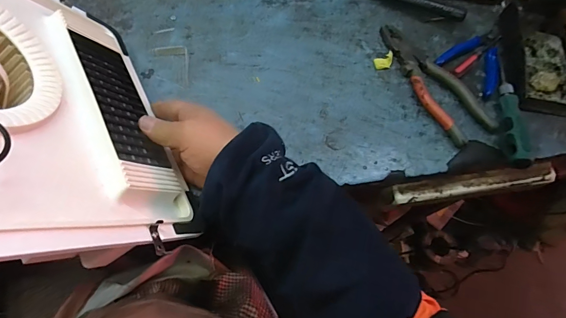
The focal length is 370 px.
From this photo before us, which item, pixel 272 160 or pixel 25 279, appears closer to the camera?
pixel 272 160

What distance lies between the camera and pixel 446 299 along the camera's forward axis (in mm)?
1174

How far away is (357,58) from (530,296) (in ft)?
4.123

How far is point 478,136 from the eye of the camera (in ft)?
1.593

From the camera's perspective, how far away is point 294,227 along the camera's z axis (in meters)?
0.326

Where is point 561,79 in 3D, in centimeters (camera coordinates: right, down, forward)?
(37.0, -10.7, 52.4)

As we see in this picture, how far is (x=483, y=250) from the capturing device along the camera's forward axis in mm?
1272

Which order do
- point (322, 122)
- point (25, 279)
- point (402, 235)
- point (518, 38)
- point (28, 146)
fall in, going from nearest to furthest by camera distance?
point (28, 146), point (322, 122), point (518, 38), point (25, 279), point (402, 235)

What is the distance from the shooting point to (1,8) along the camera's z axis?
11.79 inches

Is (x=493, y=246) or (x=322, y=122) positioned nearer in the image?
(x=322, y=122)

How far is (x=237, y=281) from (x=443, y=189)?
0.301 m

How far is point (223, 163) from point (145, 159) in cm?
9.1

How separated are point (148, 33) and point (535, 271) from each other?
145.4 cm

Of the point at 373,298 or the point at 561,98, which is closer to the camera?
the point at 373,298

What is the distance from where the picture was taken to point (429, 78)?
51.6 cm

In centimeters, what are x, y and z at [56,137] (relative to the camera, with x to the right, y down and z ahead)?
(-17.8, -1.7, 27.4)

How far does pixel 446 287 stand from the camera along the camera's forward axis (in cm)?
119.6

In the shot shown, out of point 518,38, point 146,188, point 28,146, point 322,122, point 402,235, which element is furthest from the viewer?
point 402,235

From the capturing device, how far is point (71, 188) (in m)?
0.265

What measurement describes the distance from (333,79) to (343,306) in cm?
29.3

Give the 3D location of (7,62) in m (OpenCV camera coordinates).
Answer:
(-0.245, -0.086, 0.304)

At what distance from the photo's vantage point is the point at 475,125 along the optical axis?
1.608ft

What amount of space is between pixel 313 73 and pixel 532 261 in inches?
49.88
